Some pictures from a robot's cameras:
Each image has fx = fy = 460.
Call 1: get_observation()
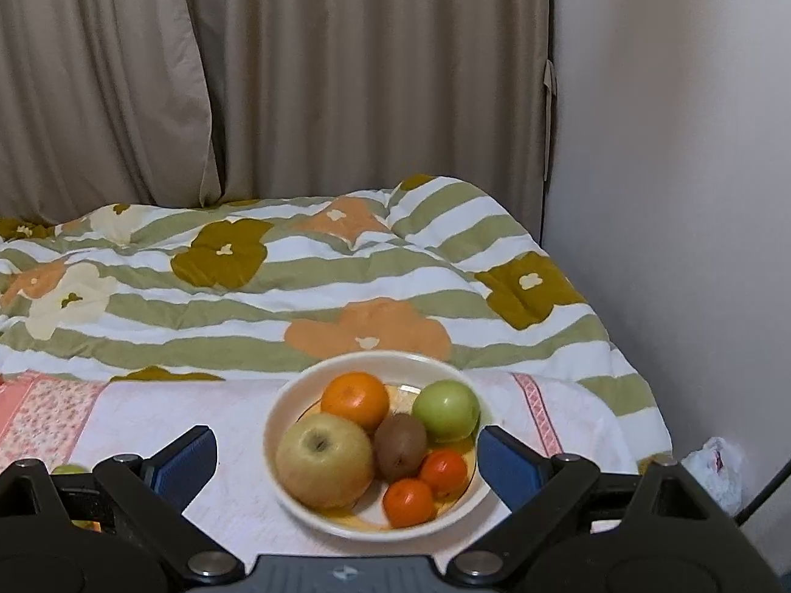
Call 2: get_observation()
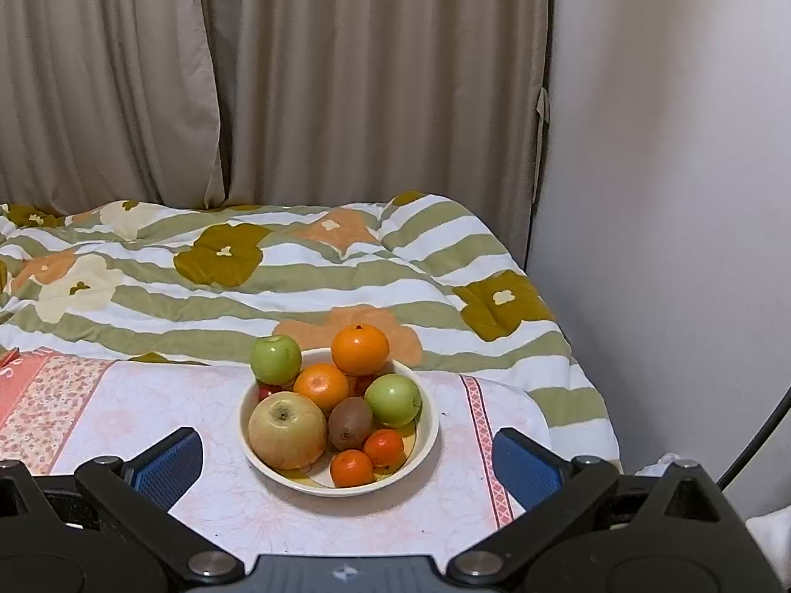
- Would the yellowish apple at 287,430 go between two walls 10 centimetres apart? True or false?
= true
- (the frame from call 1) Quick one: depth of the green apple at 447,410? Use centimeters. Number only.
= 34.9
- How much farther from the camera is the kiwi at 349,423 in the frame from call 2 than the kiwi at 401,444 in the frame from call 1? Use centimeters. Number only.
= 8.0
